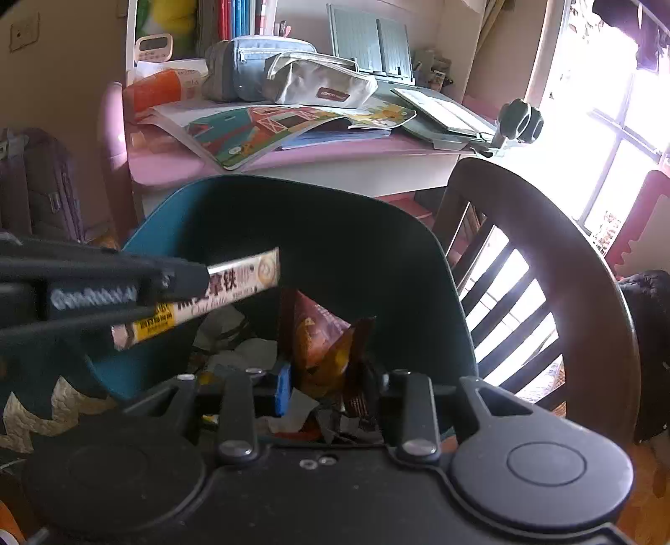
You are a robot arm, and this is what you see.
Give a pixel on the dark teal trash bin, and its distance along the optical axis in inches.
(318, 218), 11 inches
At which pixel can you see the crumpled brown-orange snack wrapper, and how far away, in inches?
(322, 340), 5 inches
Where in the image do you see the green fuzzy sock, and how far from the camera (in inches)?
The camera can't see the green fuzzy sock from here.
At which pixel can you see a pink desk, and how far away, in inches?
(175, 163), 11 inches
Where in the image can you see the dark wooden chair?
(544, 235)
